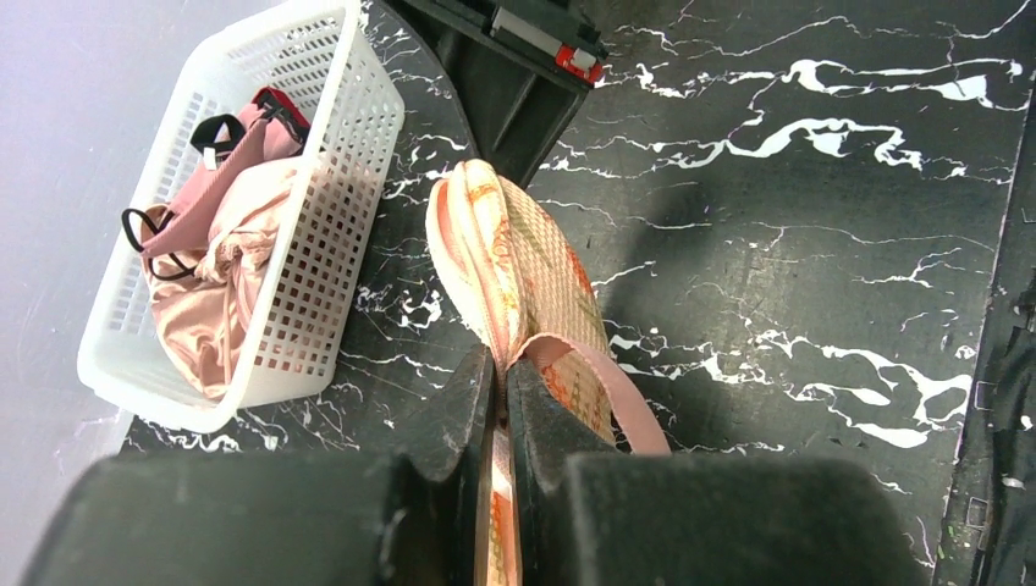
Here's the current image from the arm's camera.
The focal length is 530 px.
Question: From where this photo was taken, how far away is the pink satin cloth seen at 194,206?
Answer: 0.390 m

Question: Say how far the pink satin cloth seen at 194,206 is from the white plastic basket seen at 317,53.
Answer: 0.182 m

